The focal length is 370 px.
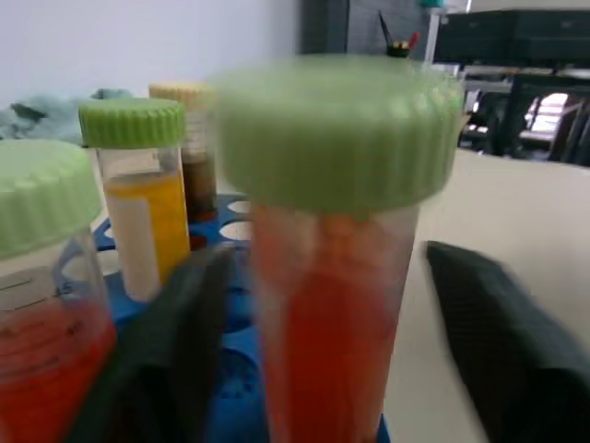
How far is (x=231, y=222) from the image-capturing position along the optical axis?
20.9cm

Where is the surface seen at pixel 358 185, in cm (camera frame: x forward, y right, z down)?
(6.5, 1.2, -0.6)

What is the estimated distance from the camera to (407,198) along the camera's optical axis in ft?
0.222

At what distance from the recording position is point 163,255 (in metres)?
0.139

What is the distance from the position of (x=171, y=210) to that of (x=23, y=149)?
66 mm

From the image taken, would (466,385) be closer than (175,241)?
Yes

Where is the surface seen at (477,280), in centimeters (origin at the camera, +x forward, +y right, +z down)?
(7.4, 3.8, 1.2)

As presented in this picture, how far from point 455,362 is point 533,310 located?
21 millimetres

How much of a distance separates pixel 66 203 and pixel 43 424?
4.8cm

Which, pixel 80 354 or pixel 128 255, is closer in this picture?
pixel 80 354

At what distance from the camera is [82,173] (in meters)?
0.068

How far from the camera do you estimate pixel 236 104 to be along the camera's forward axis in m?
0.071

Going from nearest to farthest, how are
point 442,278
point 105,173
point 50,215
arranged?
point 50,215 → point 442,278 → point 105,173

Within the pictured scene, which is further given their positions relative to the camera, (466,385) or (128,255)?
(128,255)

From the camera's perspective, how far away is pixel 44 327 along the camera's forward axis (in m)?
0.069

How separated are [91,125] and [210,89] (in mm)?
77

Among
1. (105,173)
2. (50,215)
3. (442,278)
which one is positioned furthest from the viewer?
(105,173)

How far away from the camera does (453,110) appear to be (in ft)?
0.223

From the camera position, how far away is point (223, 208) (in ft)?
0.733

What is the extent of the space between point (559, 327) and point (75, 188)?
0.090 metres

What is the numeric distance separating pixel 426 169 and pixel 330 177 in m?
0.018

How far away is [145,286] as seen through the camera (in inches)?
5.52

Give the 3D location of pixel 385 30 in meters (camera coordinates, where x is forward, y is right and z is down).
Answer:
(1.132, 0.293, -0.603)
